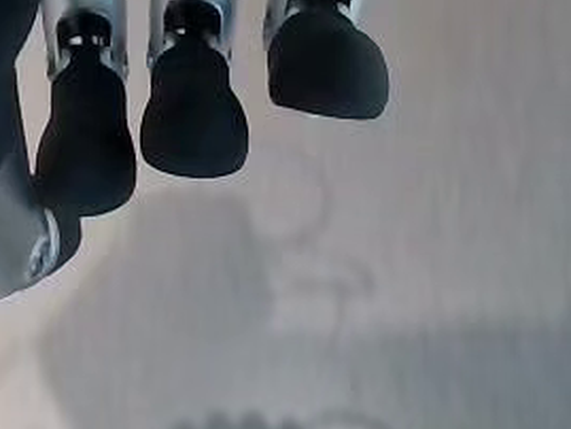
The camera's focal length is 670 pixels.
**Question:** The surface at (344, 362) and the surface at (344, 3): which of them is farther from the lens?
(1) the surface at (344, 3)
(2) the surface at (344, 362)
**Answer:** (2)

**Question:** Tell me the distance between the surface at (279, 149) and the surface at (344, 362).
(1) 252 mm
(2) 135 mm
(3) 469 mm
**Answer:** (2)

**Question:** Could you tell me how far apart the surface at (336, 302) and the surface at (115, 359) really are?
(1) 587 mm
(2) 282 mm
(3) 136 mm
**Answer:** (3)

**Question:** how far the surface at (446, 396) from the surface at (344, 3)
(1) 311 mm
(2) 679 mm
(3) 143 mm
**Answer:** (1)

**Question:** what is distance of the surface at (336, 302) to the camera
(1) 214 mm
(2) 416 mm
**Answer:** (2)

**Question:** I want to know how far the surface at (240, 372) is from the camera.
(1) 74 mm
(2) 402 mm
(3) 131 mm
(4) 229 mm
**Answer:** (2)

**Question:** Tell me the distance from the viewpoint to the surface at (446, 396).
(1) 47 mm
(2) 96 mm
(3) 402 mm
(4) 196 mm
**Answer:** (3)

